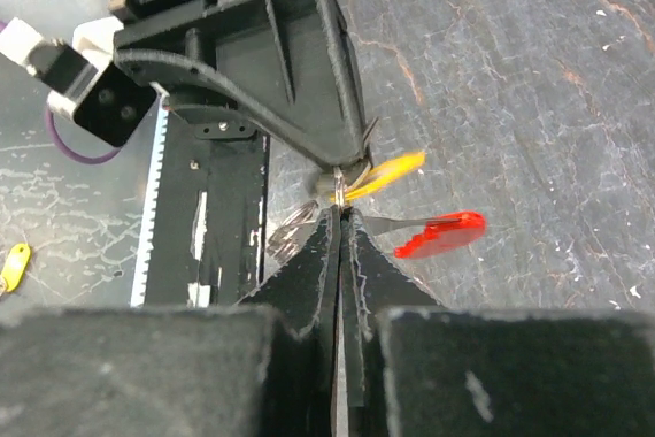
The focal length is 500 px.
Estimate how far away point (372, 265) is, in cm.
9.8
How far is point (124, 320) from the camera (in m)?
0.03
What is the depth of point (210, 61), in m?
0.22
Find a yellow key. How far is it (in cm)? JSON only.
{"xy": [15, 263], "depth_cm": 50.5}
